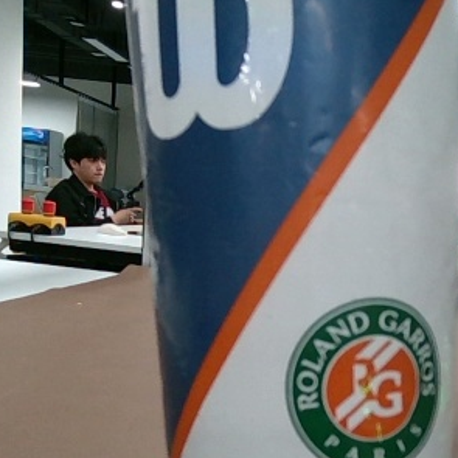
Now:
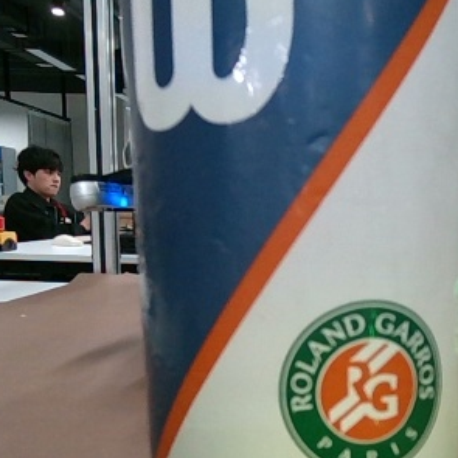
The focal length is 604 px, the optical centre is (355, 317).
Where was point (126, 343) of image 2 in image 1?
hidden
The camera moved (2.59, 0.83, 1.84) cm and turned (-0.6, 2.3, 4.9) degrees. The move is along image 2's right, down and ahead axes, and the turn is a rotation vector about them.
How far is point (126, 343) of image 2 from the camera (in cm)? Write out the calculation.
Match in image 1: hidden, so can't triangulate
Depth by eye ~ 64.6 cm
